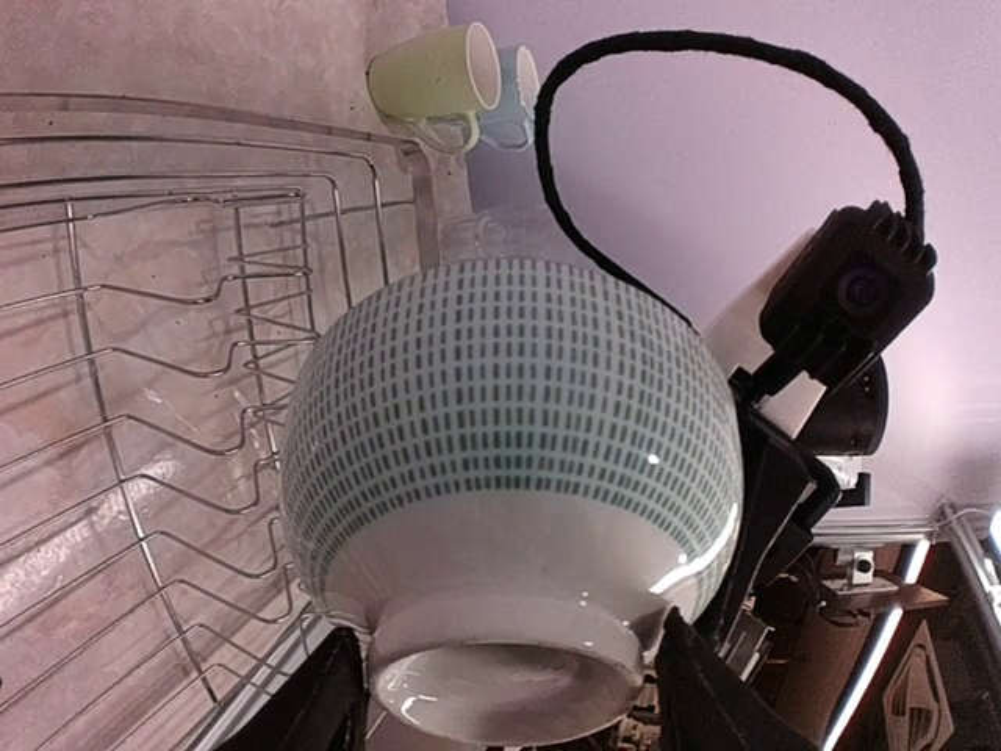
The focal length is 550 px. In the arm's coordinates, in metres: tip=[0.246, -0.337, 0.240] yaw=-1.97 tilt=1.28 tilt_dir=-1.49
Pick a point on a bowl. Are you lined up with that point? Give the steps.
Bowl: pixel (512, 484)
Going straight down, the gripper lands at: (508, 650)
Offset right in the picture: about -0.008 m
Offset up in the picture: about 0.034 m
Picture right, in the arm's axes = (cos(yaw), sin(yaw)) = (cos(-1.97), sin(-1.97)) = (-0.389, -0.921)
Picture up, in the arm's axes = (-sin(yaw), cos(yaw)) = (0.921, -0.389)
Move = offset right * picture right + offset up * picture up = -0.008 * (-0.389, -0.921) + 0.034 * (0.921, -0.389) = (0.034, -0.006) m
Target = tip + move = (0.246, -0.337) + (0.034, -0.006) = (0.280, -0.343) m
Distance to move = sqrt(0.034^2 + (-0.006)^2) = 0.035 m
Lined up (within 0.02 m)? 0.035 >= 0.02, so no
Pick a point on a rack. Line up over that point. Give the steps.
Rack: pixel (185, 243)
Going straight down, the gripper lands at: (508, 650)
Offset right in the picture: about 0.109 m (as if seen from straight overhead; perspective puts the point's pixel left of the landing spot)
Offset up in the picture: about 0.132 m
Picture right, in the arm's axes = (cos(yaw), sin(yaw)) = (cos(-1.97), sin(-1.97)) = (-0.389, -0.921)
Picture up, in the arm's axes = (-sin(yaw), cos(yaw)) = (0.921, -0.389)
Move = offset right * picture right + offset up * picture up = 0.109 * (-0.389, -0.921) + 0.132 * (0.921, -0.389) = (0.079, -0.152) m
Target = tip + move = (0.246, -0.337) + (0.079, -0.152) = (0.325, -0.489) m
Distance to move = sqrt(0.079^2 + (-0.152)^2) = 0.171 m
Lined up before the move (within 0.02 m)? 0.171 >= 0.02, so no
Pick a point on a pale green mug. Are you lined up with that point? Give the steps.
Pale green mug: pixel (443, 74)
Going straight down, the gripper lands at: (508, 650)
Offset right in the picture: about 0.279 m (as if seen from straight overhead; perspective puts the point's pixel left of the landing spot)
Offset up in the picture: about 0.302 m
Picture right, in the arm's axes = (cos(yaw), sin(yaw)) = (cos(-1.97), sin(-1.97)) = (-0.389, -0.921)
Picture up, in the arm's axes = (-sin(yaw), cos(yaw)) = (0.921, -0.389)
Move = offset right * picture right + offset up * picture up = 0.279 * (-0.389, -0.921) + 0.302 * (0.921, -0.389) = (0.170, -0.374) m
Target = tip + move = (0.246, -0.337) + (0.170, -0.374) = (0.416, -0.711) m
Distance to move = sqrt(0.170^2 + (-0.374)^2) = 0.411 m
Lined up (within 0.02 m)? 0.411 >= 0.02, so no
